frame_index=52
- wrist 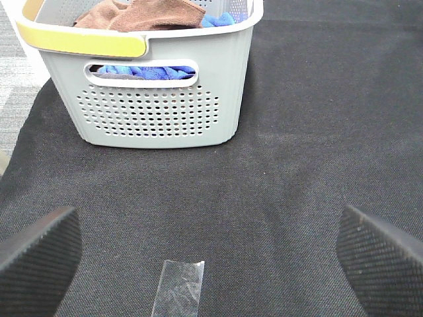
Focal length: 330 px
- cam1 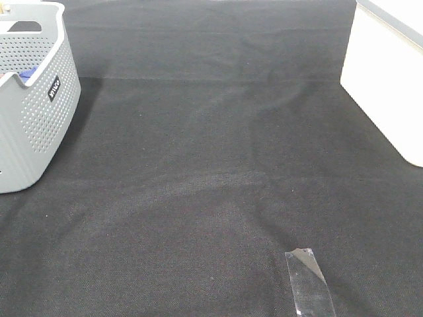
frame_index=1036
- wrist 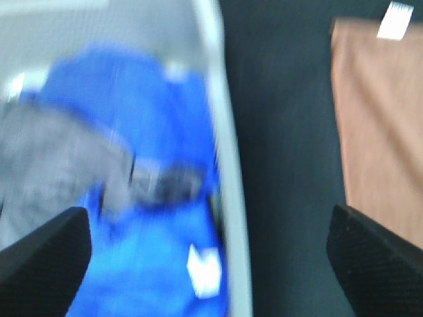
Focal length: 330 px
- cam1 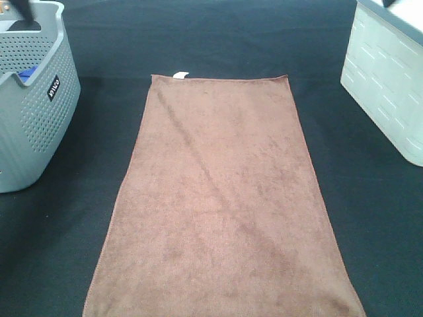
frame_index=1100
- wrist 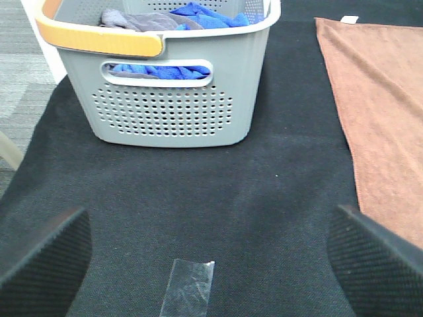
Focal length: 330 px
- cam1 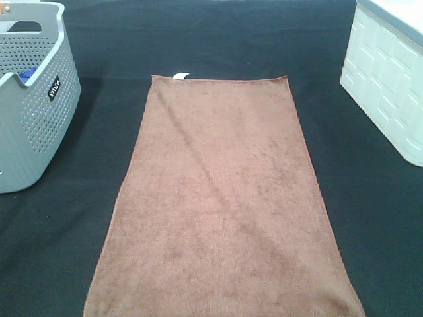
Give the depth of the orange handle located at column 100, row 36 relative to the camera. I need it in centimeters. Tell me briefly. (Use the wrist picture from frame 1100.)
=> That's 33.4 centimeters.
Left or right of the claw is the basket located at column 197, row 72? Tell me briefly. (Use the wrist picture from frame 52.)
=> Left, no doubt.
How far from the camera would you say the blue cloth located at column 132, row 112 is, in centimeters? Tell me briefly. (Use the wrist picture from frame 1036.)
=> Its depth is about 29.7 centimeters.
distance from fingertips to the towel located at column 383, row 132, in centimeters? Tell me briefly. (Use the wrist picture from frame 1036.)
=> Looks like 31.7 centimeters.
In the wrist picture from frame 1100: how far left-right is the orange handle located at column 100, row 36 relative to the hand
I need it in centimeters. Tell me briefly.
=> 10.8 centimeters left, approximately.
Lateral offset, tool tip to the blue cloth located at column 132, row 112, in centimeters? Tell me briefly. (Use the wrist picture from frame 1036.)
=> It's 6.8 centimeters left.
